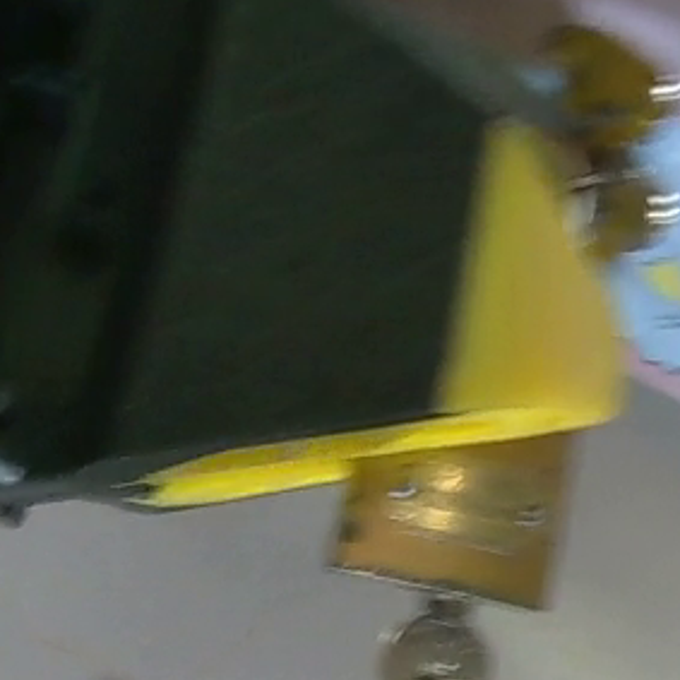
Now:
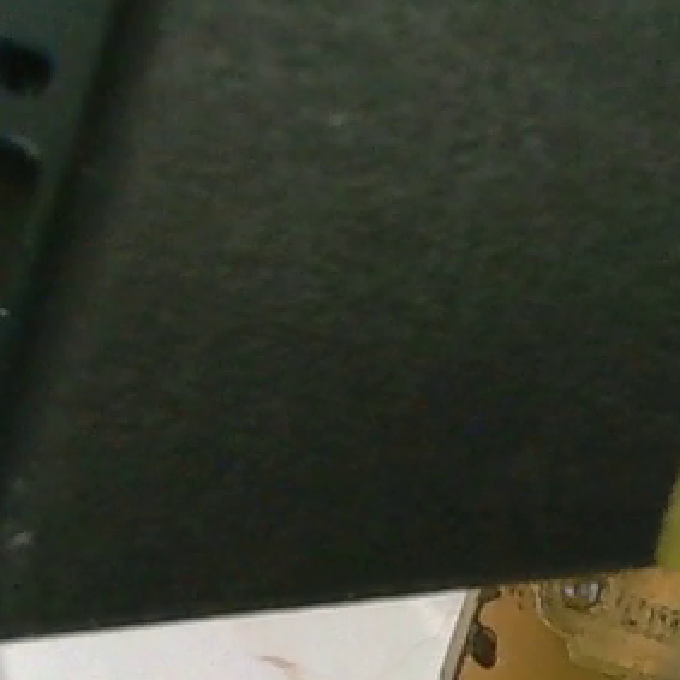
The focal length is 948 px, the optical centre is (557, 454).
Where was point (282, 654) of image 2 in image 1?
[114, 673]
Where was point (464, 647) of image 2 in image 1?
on the gripper
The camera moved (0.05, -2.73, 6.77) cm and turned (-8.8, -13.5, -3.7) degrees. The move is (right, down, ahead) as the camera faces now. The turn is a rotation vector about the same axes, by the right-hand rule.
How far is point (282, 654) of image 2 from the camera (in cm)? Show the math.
In image 1: (114, 673)
Lens distortion: small
Without the rotation = (114, 673) rotated by (8.8, 13.5, 3.7) degrees = (362, 493)
Disparity in y = 493 - 654 = -161 px
Pixels from centre = 493 - 454 = 39 px
Depth = (focal length · move down - pixels from centre · move ahead) / disparity = (948 · (-2.73) - 39 · 6.77) / (-161) = (-2588.04 - 264.03) / (-161) = -2852.07 / (-161) = 17.7 cm
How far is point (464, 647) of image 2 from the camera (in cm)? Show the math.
In image 1: it moves with the camera, so can't triangulate
Depth ≈ 7.3 cm
